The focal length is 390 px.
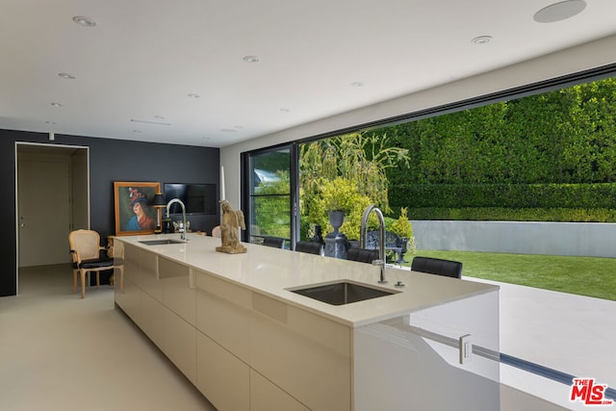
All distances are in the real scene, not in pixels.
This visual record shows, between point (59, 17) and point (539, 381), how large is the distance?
418cm

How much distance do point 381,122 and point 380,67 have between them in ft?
4.42

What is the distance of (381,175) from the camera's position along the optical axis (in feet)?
29.0

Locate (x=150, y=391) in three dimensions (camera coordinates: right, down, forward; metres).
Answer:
(-1.14, 1.34, 2.80)

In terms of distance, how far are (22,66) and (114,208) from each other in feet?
12.8

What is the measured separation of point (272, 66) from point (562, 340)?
12.4 feet

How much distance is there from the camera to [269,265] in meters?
2.59

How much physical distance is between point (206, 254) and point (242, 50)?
1637 millimetres

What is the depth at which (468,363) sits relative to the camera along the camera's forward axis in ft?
5.66

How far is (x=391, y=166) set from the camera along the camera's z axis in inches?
379

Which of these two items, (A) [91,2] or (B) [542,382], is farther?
(B) [542,382]

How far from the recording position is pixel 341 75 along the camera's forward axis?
359 cm

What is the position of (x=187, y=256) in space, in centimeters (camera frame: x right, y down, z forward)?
(-96, 40, 308)

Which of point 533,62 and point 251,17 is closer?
point 251,17

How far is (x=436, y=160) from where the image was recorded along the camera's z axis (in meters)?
10.2

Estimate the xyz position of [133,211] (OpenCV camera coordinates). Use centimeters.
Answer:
(-312, 10, 694)

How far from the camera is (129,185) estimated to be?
22.8 ft

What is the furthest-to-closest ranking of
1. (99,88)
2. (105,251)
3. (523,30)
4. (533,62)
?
(105,251) > (99,88) > (533,62) > (523,30)

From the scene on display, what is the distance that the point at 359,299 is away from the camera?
206cm

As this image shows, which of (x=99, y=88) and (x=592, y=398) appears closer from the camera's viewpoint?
(x=592, y=398)

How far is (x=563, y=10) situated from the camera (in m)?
2.37

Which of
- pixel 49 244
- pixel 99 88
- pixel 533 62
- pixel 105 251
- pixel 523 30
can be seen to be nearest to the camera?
pixel 523 30

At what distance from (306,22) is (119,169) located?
554 cm
